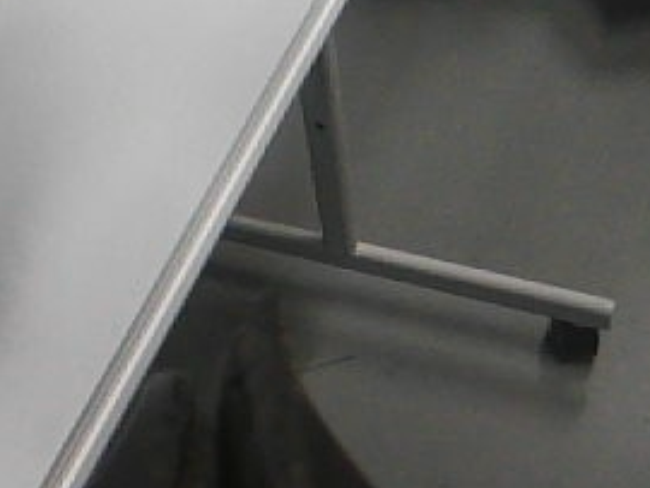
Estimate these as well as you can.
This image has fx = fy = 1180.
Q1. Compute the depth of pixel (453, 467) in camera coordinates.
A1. Approx. 1.33 meters.

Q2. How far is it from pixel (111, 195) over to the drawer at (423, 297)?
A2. I can't tell, because I don't see any drawer.

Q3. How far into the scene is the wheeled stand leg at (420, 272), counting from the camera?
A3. Approx. 1.41 meters.

